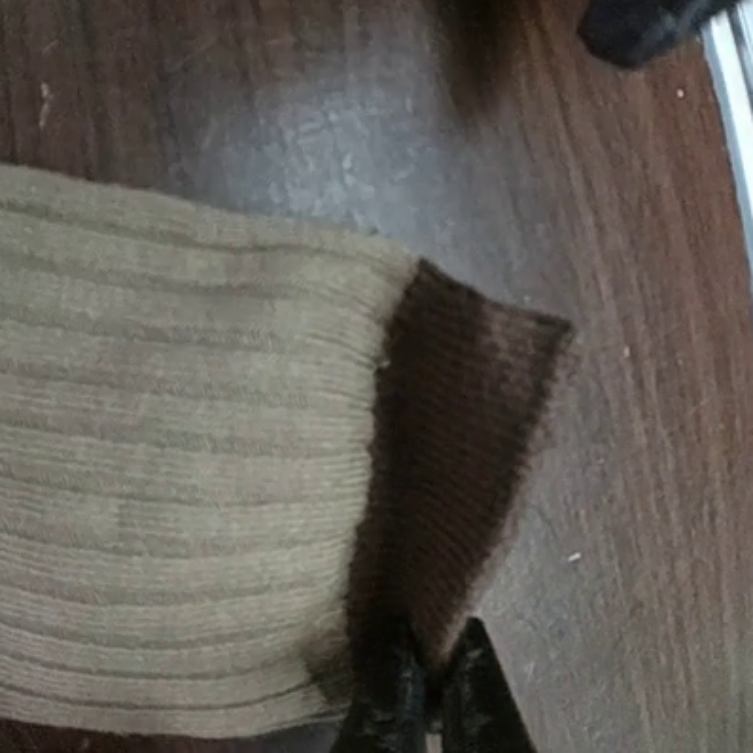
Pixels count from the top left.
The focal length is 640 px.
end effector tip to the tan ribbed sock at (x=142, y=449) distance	2 in
